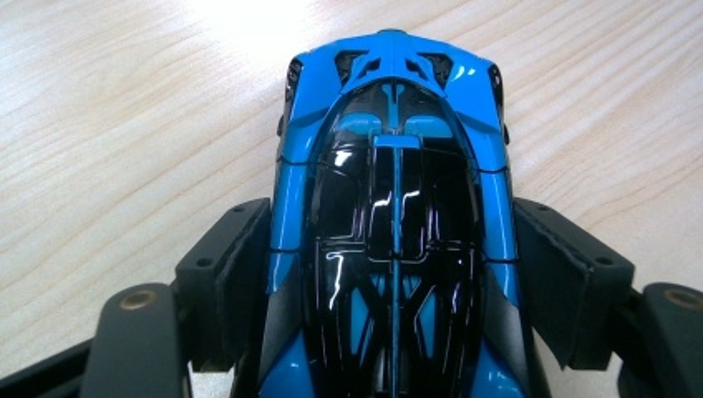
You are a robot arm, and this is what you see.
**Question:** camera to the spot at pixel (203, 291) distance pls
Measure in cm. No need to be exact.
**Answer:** Approx. 6 cm

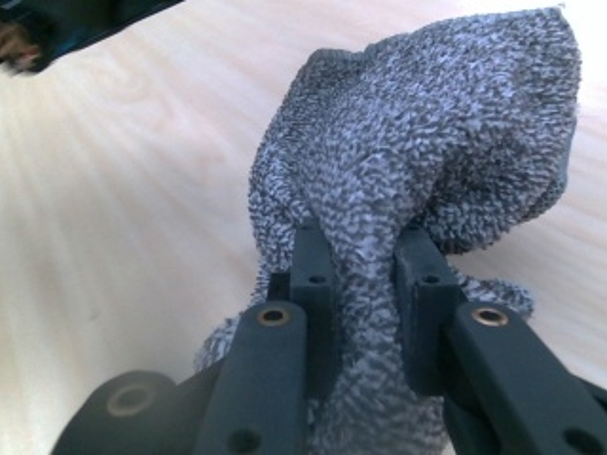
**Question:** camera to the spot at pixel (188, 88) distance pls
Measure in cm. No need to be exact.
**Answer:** Approx. 33 cm

